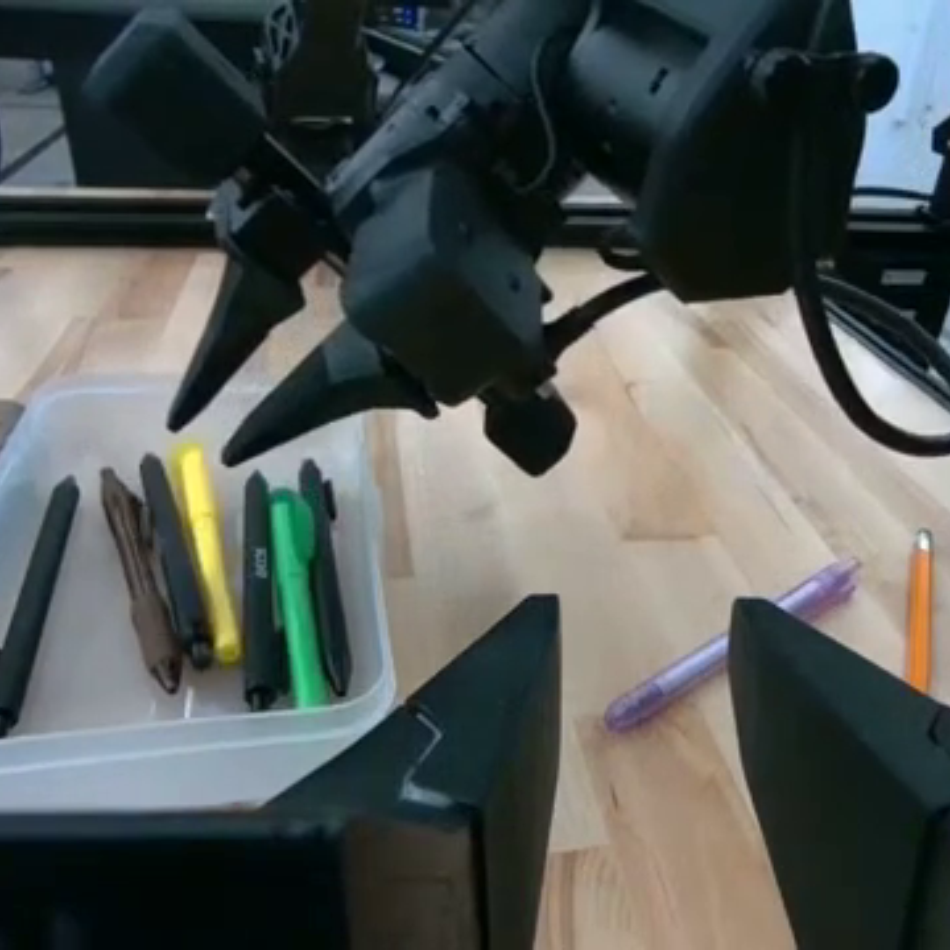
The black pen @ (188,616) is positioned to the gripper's left.
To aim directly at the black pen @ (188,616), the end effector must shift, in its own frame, down.
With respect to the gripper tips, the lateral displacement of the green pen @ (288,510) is 11.9 centimetres left.
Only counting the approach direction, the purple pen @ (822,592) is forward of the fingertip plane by 20.5 centimetres.
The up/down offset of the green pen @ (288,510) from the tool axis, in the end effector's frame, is 6.7 centimetres down.
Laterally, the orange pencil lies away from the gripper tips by 14.4 centimetres right.
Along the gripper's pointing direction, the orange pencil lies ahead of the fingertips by 24.8 centimetres.
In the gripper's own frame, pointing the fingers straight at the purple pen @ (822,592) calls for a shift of 8.8 centimetres right and 10.0 centimetres down.
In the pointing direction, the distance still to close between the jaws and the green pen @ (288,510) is 20.9 centimetres.
